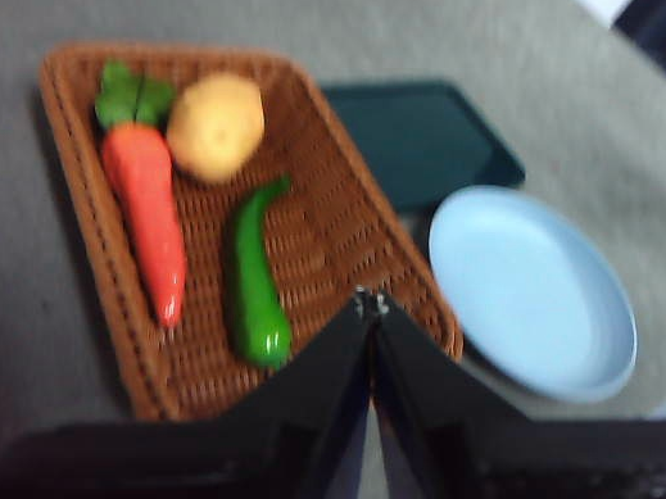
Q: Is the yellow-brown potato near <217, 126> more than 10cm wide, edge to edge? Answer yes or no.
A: no
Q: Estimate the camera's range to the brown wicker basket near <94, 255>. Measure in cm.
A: 29.9
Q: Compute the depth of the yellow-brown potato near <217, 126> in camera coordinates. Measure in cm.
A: 38.1
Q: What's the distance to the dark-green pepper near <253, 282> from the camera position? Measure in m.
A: 0.344
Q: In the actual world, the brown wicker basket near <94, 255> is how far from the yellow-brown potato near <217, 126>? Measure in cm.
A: 11.9
